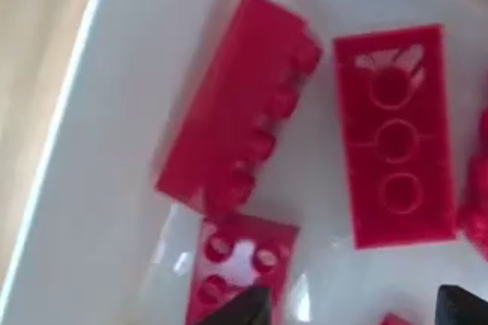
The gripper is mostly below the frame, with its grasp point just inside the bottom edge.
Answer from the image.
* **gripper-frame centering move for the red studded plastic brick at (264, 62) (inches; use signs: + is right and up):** [-1.0, 2.0]
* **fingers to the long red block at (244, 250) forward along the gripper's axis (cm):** 5.2
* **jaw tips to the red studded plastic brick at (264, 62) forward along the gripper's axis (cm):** 5.1
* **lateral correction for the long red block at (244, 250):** left
